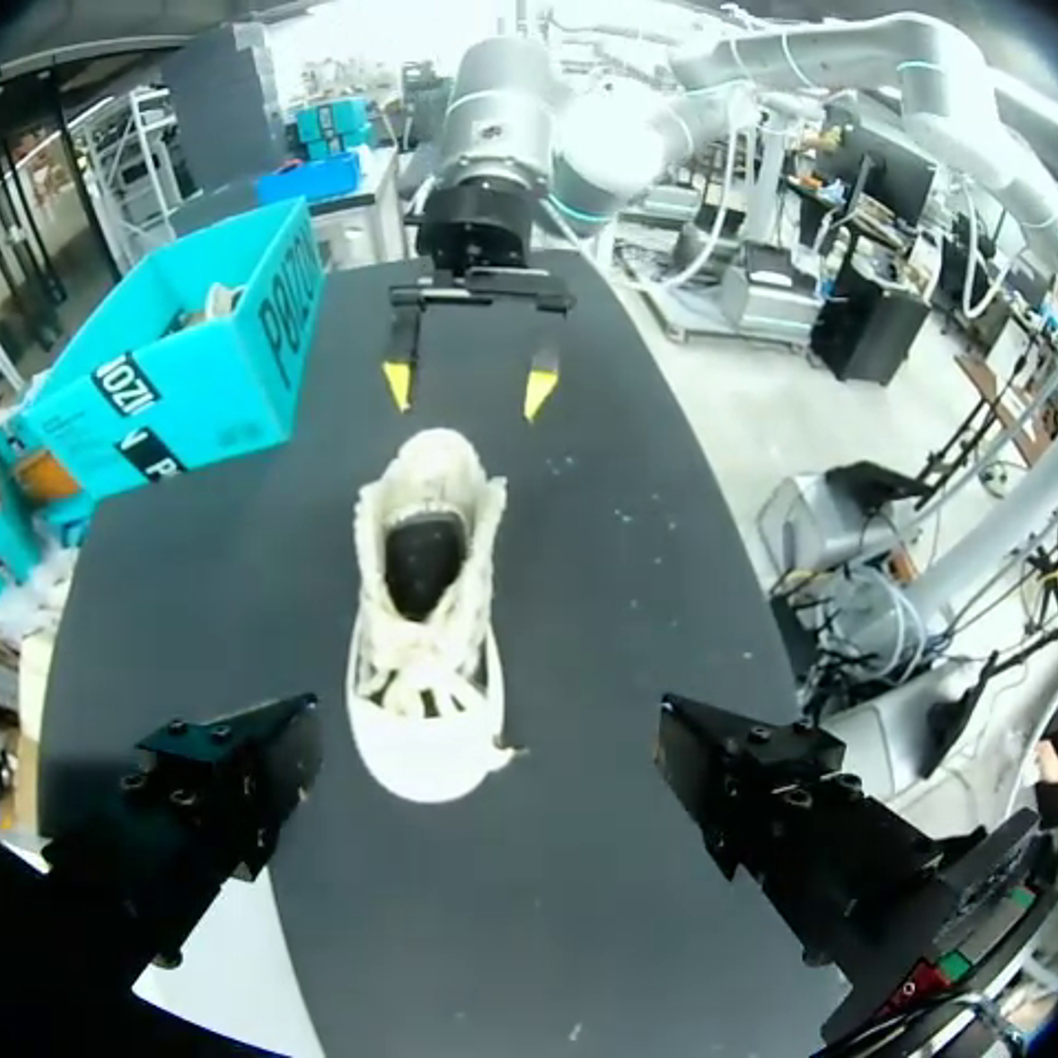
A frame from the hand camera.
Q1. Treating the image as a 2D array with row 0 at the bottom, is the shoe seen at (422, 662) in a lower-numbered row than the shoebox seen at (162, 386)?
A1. yes

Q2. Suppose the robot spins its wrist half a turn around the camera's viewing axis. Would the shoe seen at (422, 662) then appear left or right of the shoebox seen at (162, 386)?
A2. left

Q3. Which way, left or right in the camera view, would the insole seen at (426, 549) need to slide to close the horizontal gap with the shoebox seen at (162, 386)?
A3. left

